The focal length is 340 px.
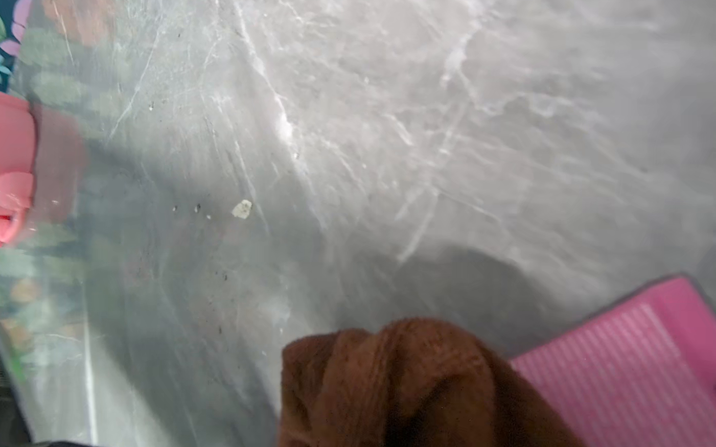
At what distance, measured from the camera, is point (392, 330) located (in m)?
0.081

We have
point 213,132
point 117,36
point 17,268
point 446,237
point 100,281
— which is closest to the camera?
point 446,237

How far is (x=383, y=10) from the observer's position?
0.433ft

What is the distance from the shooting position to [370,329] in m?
0.115

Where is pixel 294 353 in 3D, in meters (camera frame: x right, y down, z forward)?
(-0.017, 0.034, 0.093)

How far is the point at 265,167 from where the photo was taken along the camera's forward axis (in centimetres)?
15.3

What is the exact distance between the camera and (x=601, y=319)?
0.277 ft

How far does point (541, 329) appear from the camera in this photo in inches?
3.59

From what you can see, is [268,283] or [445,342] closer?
[445,342]

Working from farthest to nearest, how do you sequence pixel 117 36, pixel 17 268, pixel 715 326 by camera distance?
pixel 17 268
pixel 117 36
pixel 715 326

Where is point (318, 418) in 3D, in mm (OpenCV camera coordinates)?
(-9, 41, 75)

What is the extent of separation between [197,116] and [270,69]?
0.179ft

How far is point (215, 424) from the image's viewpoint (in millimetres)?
147

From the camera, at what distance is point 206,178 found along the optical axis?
0.570 feet

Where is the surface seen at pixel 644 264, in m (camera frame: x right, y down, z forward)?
(0.067, 0.009, 0.083)

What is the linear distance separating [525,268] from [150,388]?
0.612ft

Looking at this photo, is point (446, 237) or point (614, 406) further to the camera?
point (446, 237)

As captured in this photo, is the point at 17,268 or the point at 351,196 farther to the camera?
the point at 17,268

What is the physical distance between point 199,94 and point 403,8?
11.9 centimetres

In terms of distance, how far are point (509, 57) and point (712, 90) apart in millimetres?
47

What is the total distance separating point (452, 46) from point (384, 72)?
2.5 cm

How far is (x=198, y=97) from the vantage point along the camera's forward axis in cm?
18.8
